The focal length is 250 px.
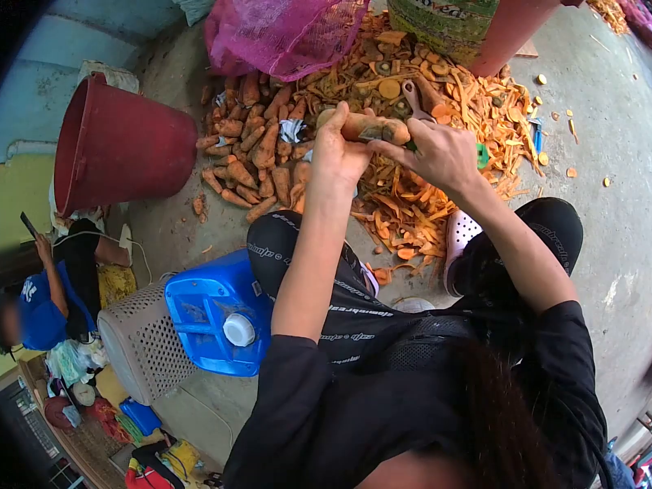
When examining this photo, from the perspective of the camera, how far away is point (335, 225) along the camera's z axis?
0.922 ft

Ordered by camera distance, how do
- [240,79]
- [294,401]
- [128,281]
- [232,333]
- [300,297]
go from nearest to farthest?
[294,401], [300,297], [232,333], [240,79], [128,281]

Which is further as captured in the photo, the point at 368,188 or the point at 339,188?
the point at 368,188

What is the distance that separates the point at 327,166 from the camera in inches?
10.46

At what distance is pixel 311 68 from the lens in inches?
20.77

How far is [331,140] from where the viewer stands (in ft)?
0.86

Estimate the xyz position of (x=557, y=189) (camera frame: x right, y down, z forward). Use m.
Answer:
(0.717, -0.176, 0.518)

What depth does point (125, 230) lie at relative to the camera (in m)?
1.00

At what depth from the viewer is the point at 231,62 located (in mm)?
604

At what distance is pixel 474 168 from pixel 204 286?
1.745 feet

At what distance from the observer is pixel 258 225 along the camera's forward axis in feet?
1.19

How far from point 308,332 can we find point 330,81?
24.44 inches

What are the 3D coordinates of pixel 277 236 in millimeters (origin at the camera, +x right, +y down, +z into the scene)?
(-67, -10, 338)

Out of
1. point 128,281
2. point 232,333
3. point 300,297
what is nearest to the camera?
point 300,297

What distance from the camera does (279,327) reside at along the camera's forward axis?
0.31 metres

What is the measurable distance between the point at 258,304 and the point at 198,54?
114.8 centimetres

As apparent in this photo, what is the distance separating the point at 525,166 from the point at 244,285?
0.83 meters

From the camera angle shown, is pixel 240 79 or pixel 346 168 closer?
pixel 346 168

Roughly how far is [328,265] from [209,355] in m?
0.45

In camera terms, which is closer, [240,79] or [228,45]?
[228,45]

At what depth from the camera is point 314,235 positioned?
283 mm

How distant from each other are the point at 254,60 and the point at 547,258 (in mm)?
749

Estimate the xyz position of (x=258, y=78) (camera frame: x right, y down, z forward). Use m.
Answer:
(-0.224, -0.508, 0.632)
